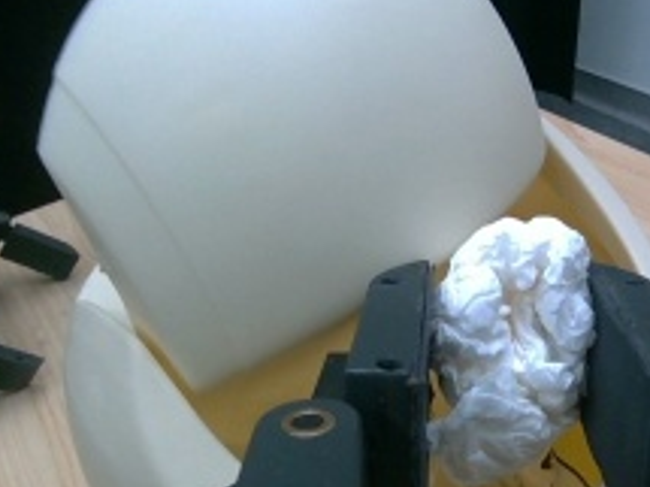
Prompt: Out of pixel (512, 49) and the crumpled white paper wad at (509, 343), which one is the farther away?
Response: Pixel (512, 49) is further away.

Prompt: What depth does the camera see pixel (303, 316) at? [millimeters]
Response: That's 102mm.

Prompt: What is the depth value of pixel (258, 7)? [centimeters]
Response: Looks like 9.9cm.

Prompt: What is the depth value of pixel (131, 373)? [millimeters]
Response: Roughly 106mm from the viewpoint.

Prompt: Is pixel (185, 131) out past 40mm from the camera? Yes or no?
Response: Yes.

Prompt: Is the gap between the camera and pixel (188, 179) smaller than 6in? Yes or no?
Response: Yes.

